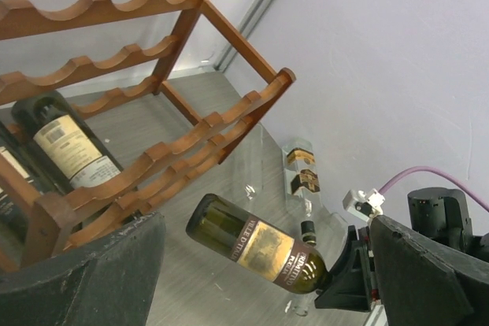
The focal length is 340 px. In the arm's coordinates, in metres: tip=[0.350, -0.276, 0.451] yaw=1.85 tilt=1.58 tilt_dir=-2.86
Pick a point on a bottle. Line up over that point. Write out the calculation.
Bottle: pixel (257, 244)
Going straight down, the gripper lands: below the image
Gap right in the image ≈ 0.142 m
Gap up in the image ≈ 0.146 m
Image right, in the arm's axes = (cos(yaw), sin(yaw)) = (cos(1.85), sin(1.85)) = (-0.276, 0.961)
Image up, in the arm's axes = (-sin(yaw), cos(yaw)) = (-0.961, -0.276)
Move = gap right × image right + gap up × image up = 0.142 × (-0.276, 0.961) + 0.146 × (-0.961, -0.276) = (-0.179, 0.096) m
Goal = tip + move = (0.350, -0.276) + (-0.179, 0.096) = (0.171, -0.180) m
Length of the move = √((-0.179)² + 0.096²) = 0.203 m
Lined up already (within 0.02 m)? 0.203 ≥ 0.02, so no
